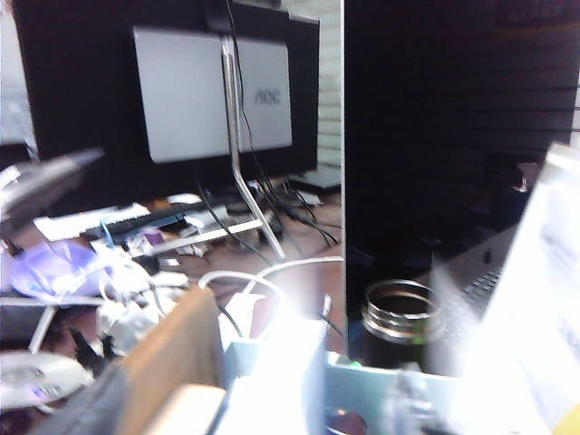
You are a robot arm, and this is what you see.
Question: Does the gap between the lens and the spot at pixel (464, 146) exceed 70 cm?
Answer: No.

Question: Does the gap between the lens and the spot at pixel (326, 178) exceed 90 cm?
Answer: Yes.

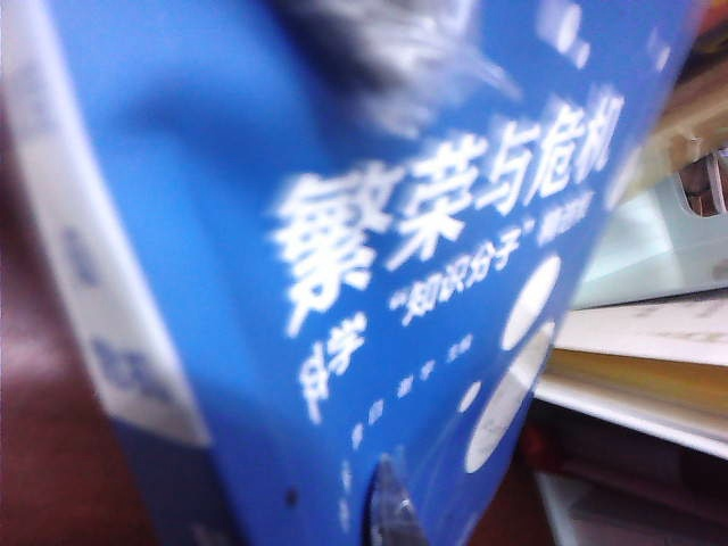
Question: Does the gap between the lens and the spot at pixel (98, 423) exceed 13 cm?
Answer: Yes.

Question: Does the gap between the lens and the spot at pixel (19, 228) exceed 12 cm?
Answer: Yes.

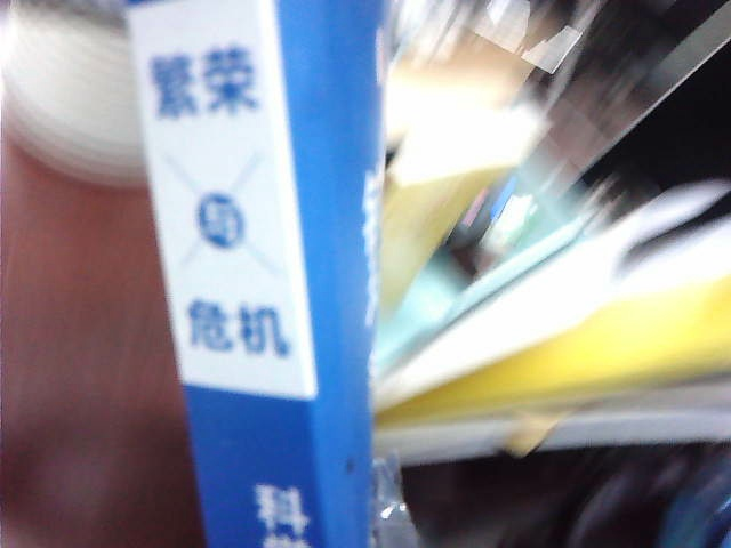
Question: Does the gap between the lens and the spot at pixel (562, 528) exceed 20 cm?
Answer: Yes.

Question: Does the gap between the lens and the spot at pixel (621, 524) exceed 46 cm?
Answer: No.

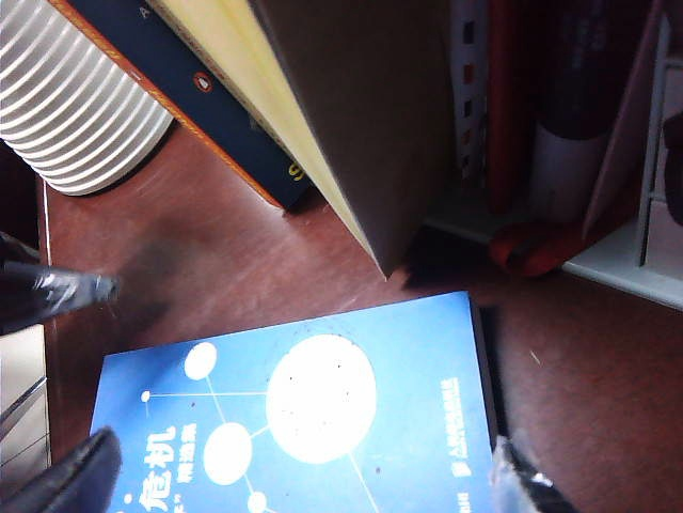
Question: Does the gap between the lens and the spot at pixel (47, 198) exceed 70 cm?
Answer: No.

Question: Does the gap between the lens and the spot at pixel (422, 437) exceed 30 cm?
Answer: No.

